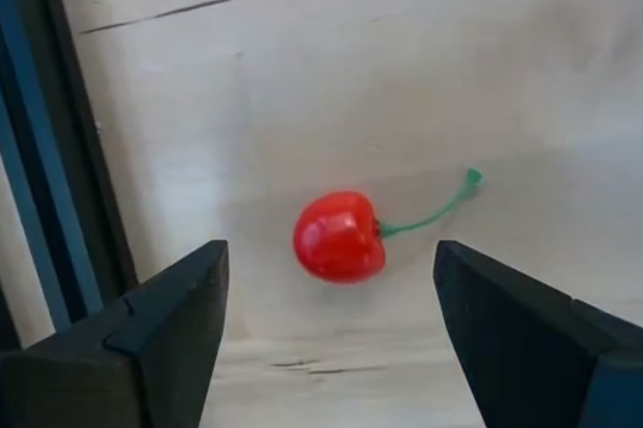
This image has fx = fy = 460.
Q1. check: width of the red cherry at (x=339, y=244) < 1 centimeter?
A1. nope

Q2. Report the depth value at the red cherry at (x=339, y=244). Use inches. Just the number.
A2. 5.1

